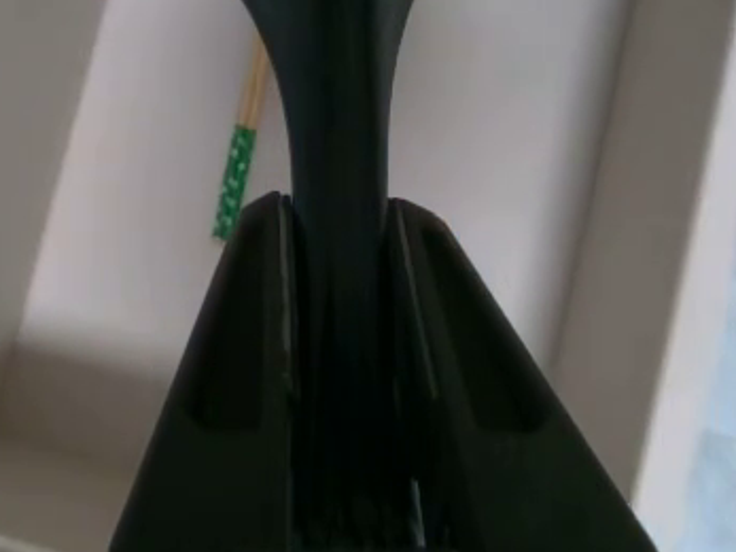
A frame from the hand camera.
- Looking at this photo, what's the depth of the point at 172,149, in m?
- Around 0.408 meters
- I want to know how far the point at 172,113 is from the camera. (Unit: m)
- Around 0.408 meters
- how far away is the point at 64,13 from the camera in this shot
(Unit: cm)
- Around 37.0 centimeters
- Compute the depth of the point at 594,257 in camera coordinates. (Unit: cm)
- Around 38.4 centimeters
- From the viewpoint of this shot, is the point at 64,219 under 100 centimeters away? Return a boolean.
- True
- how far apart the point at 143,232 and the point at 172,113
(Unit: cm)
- Around 7.5 centimeters
